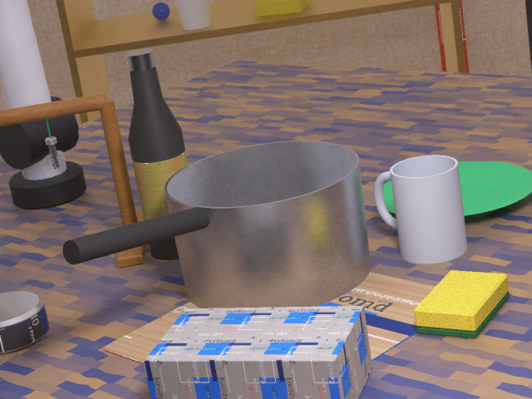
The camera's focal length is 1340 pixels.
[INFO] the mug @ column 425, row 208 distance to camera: 1.34 metres
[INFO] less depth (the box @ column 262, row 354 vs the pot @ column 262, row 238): the box
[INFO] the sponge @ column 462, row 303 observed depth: 1.20 metres
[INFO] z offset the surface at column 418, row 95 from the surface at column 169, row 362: 0.87 metres
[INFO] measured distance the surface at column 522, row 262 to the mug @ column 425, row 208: 0.11 metres
